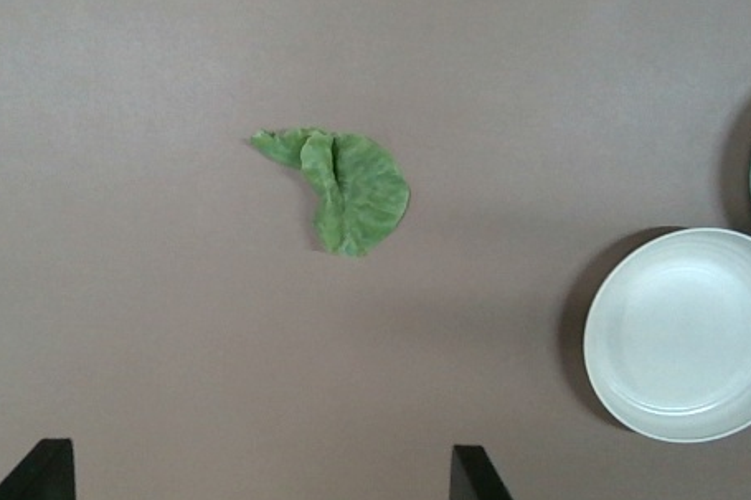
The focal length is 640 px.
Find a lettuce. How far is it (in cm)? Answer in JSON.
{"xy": [340, 183], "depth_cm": 56.7}
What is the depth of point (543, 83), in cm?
55.7
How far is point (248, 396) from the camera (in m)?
0.604
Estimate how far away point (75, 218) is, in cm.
58.1
